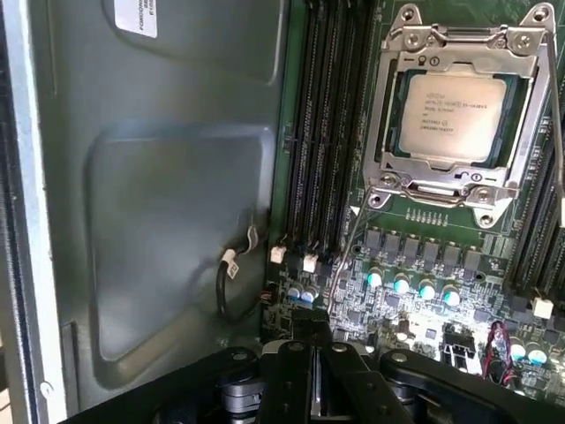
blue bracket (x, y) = Not in view
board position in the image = 415,221
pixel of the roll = No roll visible
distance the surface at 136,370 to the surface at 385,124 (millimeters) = 160
